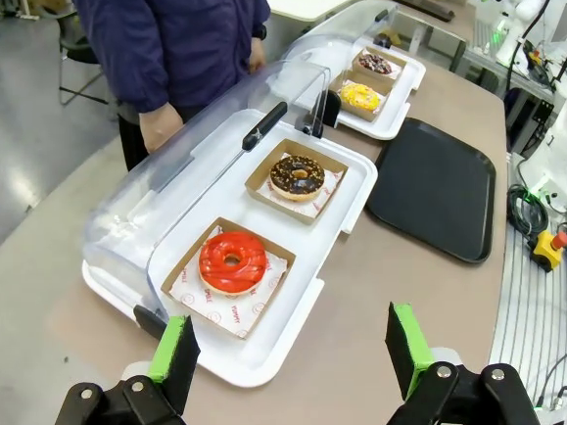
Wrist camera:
[request] quick check: the spot at (53, 199) or the spot at (118, 229) closer to cam? Answer in JSON.
[reply] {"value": "spot at (118, 229)"}
[request] From where this photo was taken, how far away is the spot at (10, 186)? Use cm. Answer in JSON.
[reply] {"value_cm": 147.7}
[request] Depth of the spot at (147, 346) from the viewer? Use cm. Answer in JSON.
[reply] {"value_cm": 41.5}
[request] What is the depth value of the spot at (305, 106)? Use cm. Answer in JSON.
[reply] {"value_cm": 57.7}
[request] Depth estimate for the spot at (411, 154), please. Use cm. Answer in JSON.
[reply] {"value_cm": 70.6}
[request] What's the depth of the spot at (19, 23) in this frame? Use cm. Answer in JSON.
[reply] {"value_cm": 285.7}
[request] What's the 3D distance the spot at (305, 106) to the spot at (53, 199)? Use cm. Answer in JSON.
[reply] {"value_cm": 145.3}
